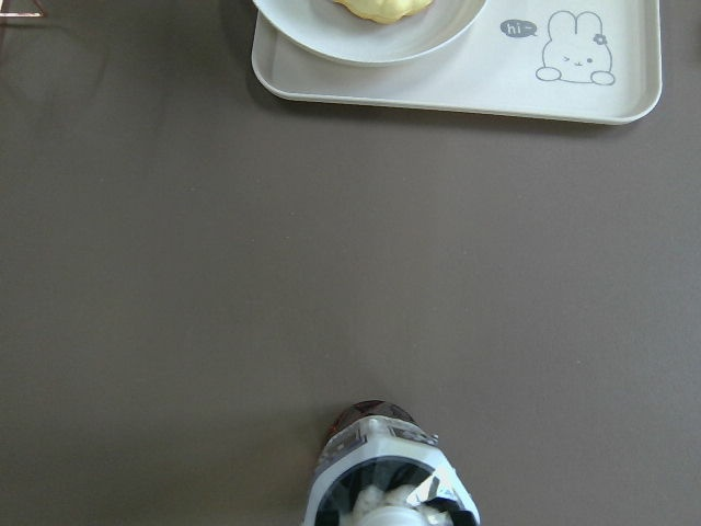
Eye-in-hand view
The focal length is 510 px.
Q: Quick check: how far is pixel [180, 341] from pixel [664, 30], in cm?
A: roughly 43.7 centimeters
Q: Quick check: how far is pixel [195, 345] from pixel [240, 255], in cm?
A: roughly 7.0 centimeters
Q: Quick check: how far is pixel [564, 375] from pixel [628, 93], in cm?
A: roughly 21.8 centimeters
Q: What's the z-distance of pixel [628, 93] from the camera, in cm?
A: Close to 38.2 centimeters.
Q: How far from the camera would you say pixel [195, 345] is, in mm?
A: Maybe 353 millimeters.
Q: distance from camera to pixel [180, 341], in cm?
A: Estimated at 35.4 centimeters.
